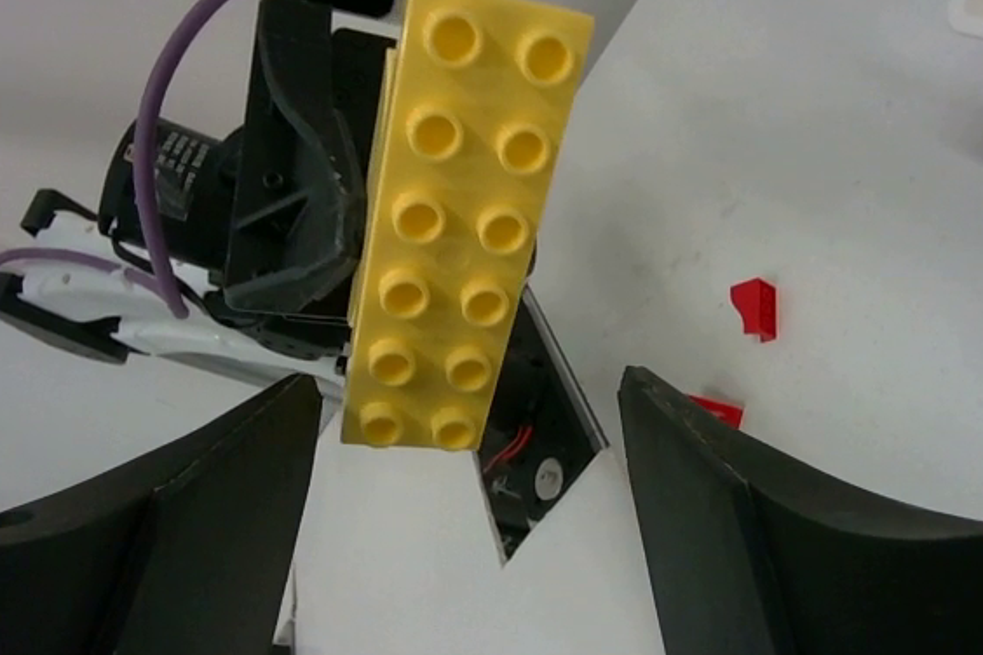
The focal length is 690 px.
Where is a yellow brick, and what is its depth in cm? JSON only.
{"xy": [483, 72], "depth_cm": 11.6}
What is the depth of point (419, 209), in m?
0.126
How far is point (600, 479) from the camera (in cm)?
43.9
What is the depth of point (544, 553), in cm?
46.0
